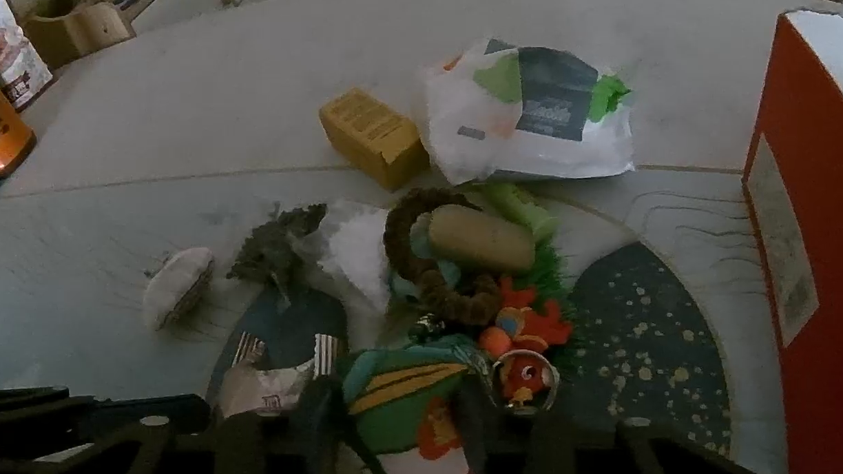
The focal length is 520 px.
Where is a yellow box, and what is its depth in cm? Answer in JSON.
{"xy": [373, 137], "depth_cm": 28.7}
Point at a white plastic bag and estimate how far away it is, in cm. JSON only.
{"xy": [532, 116], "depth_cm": 24.3}
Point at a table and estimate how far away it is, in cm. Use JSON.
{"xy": [194, 96], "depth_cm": 46.3}
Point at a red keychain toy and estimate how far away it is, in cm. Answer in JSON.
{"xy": [528, 378], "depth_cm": 20.2}
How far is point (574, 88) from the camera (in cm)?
23.8
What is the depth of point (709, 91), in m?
0.292
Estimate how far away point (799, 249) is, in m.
0.169
